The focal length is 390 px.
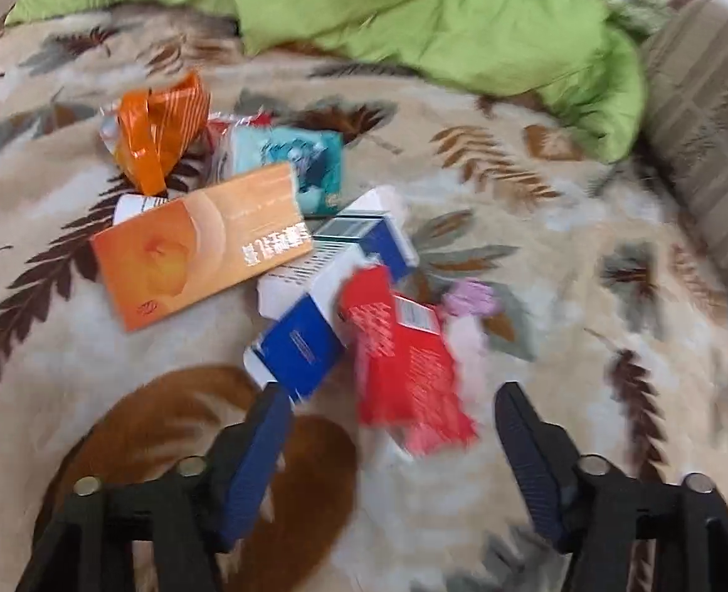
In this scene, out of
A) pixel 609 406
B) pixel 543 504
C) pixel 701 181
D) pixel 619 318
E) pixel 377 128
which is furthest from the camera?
pixel 701 181

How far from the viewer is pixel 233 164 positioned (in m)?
0.19

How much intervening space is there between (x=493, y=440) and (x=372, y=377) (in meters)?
0.08

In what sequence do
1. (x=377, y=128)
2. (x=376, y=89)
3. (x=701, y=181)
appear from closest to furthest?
(x=377, y=128), (x=376, y=89), (x=701, y=181)

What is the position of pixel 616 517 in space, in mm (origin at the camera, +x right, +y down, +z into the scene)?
(47, 43, 53)

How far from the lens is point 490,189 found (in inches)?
12.93

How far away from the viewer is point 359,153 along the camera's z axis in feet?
0.98

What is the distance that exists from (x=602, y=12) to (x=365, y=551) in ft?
2.76

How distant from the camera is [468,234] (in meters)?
0.28

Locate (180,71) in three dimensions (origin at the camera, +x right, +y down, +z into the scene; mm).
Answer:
(-186, -219, 304)

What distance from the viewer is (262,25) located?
1.131 ft

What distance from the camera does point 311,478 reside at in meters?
0.15

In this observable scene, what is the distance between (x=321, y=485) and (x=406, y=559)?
0.159 feet

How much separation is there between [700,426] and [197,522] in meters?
0.37

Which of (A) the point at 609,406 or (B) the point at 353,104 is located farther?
(B) the point at 353,104

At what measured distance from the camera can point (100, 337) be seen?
0.15m

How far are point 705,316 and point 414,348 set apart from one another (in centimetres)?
44.4

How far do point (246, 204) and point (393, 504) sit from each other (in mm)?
148

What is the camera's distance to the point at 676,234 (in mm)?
453

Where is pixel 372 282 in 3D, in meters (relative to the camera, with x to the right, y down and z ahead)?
(0.004, -0.006, 0.171)

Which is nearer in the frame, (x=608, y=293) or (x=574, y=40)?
(x=608, y=293)

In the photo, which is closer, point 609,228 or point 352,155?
point 352,155

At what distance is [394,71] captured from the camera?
444 mm
